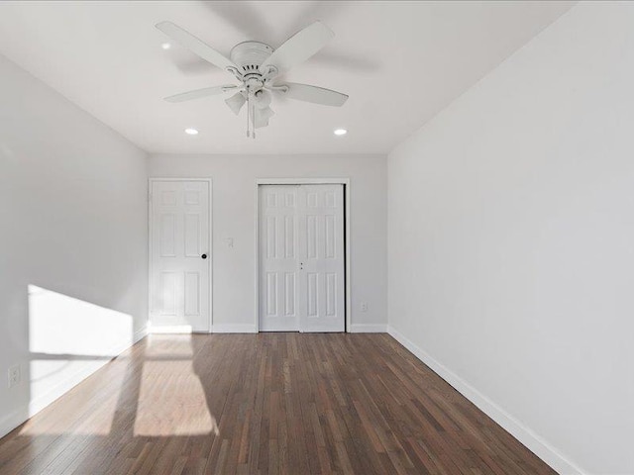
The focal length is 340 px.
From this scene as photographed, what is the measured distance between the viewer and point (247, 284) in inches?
183

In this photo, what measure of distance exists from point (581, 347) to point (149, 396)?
2.97 metres

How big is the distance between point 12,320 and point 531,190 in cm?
349

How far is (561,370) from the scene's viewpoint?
1825mm

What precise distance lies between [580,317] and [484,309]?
0.80 m

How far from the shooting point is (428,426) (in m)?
2.28

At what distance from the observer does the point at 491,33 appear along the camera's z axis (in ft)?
6.54

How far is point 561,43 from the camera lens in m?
1.84

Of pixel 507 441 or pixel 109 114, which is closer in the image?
pixel 507 441

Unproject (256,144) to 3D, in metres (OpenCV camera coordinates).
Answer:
(-0.76, -1.16, 4.21)

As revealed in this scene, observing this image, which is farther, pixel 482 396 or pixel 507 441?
pixel 482 396

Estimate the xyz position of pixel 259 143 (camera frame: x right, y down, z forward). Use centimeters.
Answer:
(-72, -116, 417)

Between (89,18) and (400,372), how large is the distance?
3521 millimetres

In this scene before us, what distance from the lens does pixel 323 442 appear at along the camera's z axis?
2088mm

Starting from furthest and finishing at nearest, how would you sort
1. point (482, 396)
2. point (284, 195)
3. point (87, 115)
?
point (284, 195) > point (87, 115) > point (482, 396)

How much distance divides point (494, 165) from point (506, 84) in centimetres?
53

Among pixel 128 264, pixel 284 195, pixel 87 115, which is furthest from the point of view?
pixel 284 195

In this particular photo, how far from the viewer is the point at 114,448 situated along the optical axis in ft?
6.64

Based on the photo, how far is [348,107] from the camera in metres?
3.09

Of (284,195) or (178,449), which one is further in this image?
(284,195)

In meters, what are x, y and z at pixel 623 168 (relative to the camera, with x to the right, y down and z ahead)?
(1.37, -0.31, 1.50)

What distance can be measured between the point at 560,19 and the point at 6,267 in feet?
12.2

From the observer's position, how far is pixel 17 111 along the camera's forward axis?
7.80ft
